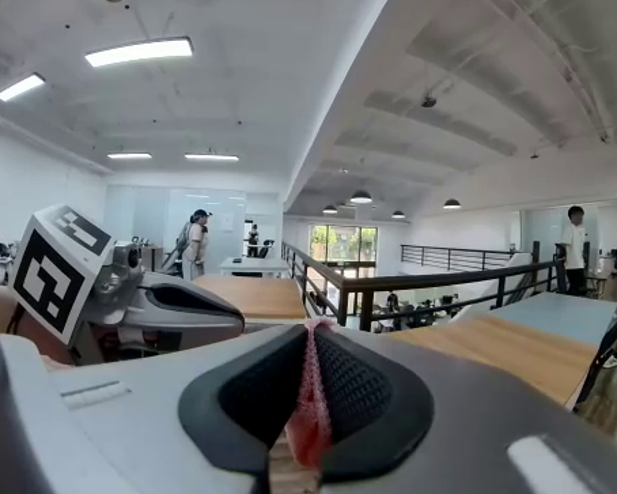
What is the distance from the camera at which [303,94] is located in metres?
3.174

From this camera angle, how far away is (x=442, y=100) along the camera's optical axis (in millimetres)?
2816

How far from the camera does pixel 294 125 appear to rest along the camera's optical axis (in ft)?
14.144

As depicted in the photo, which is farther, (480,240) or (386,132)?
(480,240)

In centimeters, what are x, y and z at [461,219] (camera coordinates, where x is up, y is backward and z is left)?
(85.0, -629.3, -547.4)

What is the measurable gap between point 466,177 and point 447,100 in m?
4.100

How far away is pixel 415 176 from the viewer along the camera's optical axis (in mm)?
6433

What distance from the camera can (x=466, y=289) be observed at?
613.4 cm

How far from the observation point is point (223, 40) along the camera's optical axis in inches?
73.56

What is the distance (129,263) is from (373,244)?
25.488ft

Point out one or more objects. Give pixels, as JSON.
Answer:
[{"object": "cloth", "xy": [307, 400]}]

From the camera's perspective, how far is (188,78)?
8.379ft

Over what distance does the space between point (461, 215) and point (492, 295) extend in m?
6.316

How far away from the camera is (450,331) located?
1009mm

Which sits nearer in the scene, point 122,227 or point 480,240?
point 122,227

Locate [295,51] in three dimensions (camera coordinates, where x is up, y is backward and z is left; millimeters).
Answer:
(2764, -2158, 199)

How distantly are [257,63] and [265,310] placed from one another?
134.69 inches

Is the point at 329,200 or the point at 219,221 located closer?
the point at 219,221
